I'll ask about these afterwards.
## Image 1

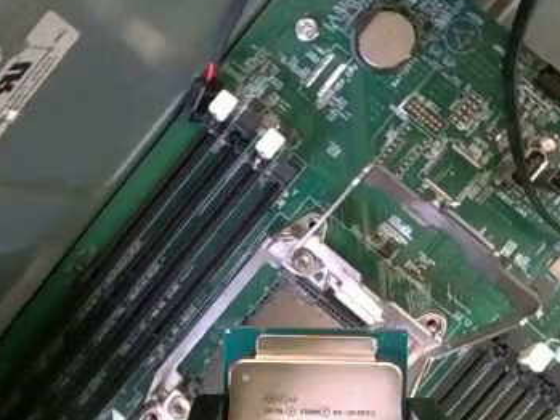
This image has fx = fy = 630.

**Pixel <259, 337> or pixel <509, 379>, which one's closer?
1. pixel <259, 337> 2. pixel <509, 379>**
1

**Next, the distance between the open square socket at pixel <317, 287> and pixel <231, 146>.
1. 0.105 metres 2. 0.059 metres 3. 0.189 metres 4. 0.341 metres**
2

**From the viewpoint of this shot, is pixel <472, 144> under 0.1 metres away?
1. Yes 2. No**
2

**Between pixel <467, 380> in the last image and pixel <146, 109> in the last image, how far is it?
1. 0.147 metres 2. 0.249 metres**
1

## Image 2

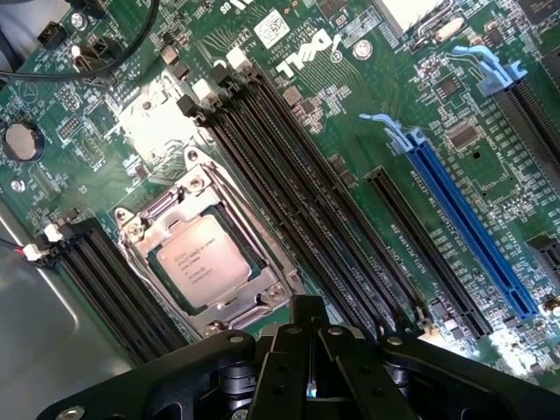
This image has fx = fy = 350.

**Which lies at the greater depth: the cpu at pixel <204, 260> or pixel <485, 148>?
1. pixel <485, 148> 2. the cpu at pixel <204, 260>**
2

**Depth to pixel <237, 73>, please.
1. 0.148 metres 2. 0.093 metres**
1

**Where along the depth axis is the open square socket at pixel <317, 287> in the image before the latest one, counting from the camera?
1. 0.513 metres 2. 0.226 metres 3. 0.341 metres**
2

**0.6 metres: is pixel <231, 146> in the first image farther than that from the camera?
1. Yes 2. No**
2

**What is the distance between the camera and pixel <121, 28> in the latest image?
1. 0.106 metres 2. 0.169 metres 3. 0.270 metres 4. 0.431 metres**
2

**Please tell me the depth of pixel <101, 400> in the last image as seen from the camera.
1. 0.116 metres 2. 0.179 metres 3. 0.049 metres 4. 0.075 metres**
4

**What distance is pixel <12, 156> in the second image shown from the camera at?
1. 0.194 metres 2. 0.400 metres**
1

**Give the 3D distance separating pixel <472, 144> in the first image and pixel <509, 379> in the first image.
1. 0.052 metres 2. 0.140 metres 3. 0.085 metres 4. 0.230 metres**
3

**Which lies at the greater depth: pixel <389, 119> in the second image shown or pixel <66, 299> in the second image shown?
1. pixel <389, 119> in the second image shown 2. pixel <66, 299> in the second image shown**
2

